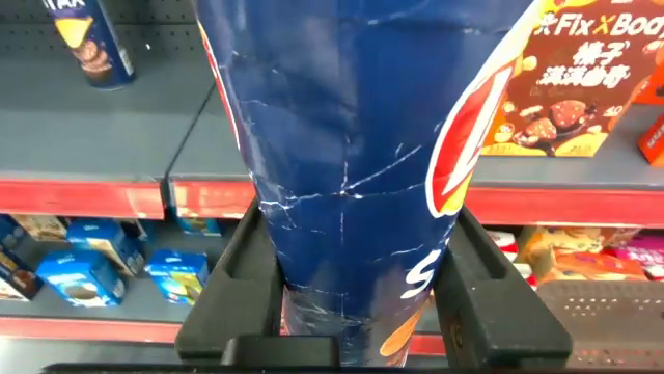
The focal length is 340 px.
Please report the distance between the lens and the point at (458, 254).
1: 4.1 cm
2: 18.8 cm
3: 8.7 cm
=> 3
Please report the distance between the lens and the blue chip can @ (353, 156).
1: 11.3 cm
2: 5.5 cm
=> 2
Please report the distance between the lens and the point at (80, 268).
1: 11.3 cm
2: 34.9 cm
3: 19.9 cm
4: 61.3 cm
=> 4
